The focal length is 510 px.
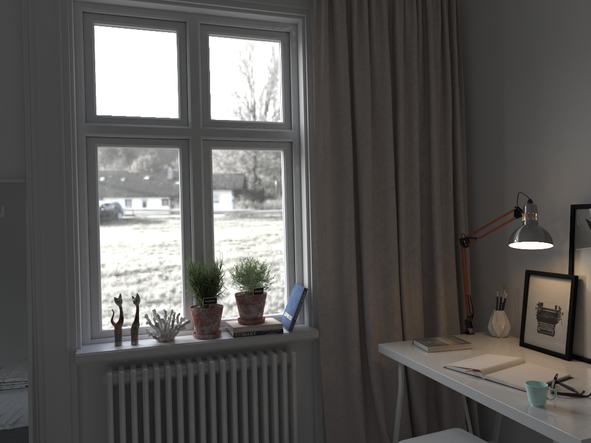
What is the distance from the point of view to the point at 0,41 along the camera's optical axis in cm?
211

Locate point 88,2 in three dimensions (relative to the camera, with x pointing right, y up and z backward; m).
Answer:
(-0.92, 0.97, -2.28)

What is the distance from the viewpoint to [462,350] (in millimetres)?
2196

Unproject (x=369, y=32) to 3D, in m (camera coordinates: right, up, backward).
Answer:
(0.37, 0.94, -2.56)

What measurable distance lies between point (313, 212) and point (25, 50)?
4.70ft

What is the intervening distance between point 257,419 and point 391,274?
93 cm

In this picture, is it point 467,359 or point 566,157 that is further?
point 566,157

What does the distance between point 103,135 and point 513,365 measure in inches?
76.9

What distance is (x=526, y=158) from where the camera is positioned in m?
2.36

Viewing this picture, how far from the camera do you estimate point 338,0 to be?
2.47 m

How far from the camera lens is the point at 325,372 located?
8.16ft

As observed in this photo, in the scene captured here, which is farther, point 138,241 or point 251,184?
point 251,184

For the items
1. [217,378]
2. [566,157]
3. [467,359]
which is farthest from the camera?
[217,378]

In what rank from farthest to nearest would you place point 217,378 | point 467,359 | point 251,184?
point 251,184, point 217,378, point 467,359

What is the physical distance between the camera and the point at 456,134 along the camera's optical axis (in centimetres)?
267

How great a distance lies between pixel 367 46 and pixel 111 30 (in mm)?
1210

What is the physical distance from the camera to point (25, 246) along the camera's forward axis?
210cm

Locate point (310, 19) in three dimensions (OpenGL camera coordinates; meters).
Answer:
(0.07, 0.99, -2.53)

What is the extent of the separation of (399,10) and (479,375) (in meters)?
1.79

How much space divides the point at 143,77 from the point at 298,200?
94cm

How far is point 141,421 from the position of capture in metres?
2.28

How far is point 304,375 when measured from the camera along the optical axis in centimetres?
253
